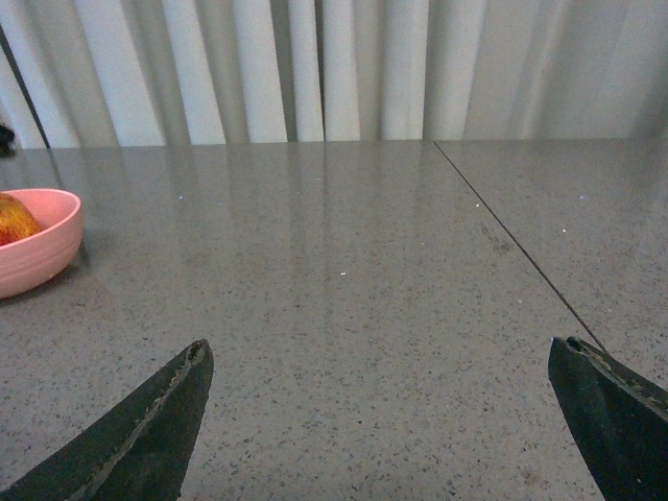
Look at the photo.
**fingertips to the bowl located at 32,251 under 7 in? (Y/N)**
N

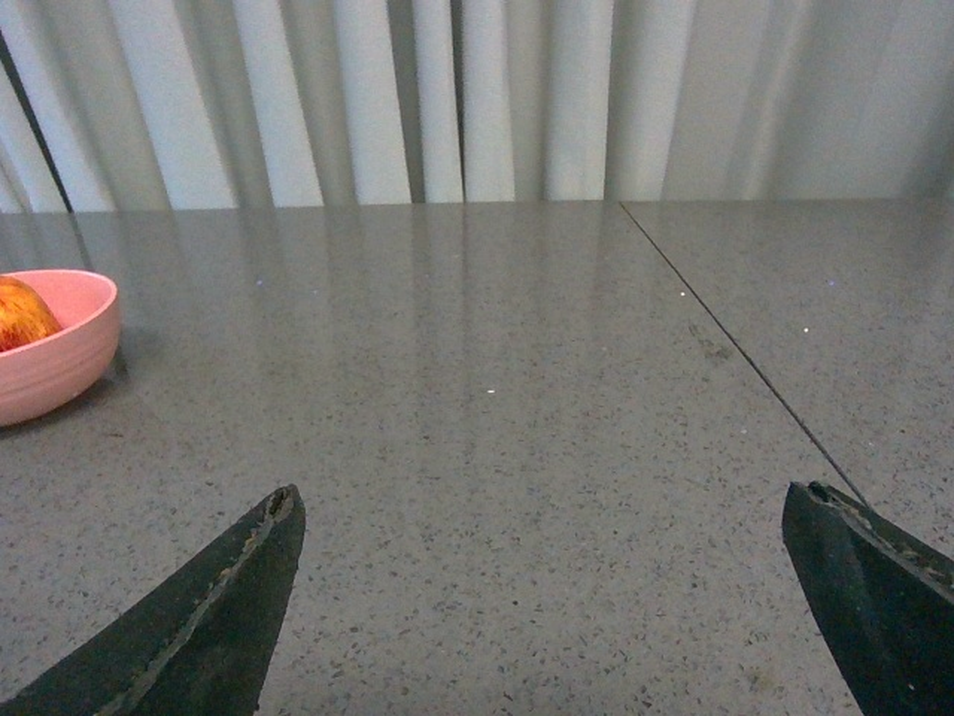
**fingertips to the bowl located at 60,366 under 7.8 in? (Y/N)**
N

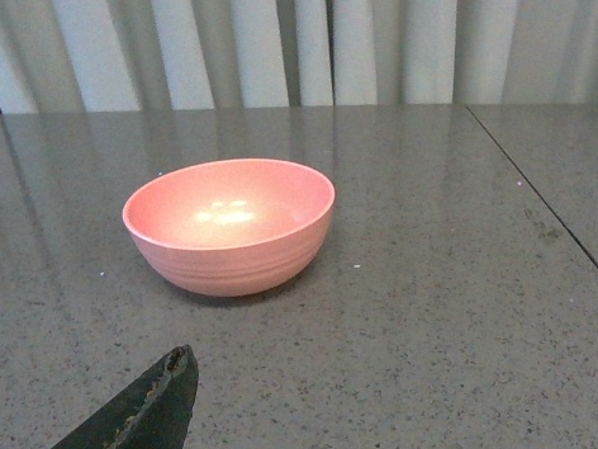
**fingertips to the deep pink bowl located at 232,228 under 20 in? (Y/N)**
Y

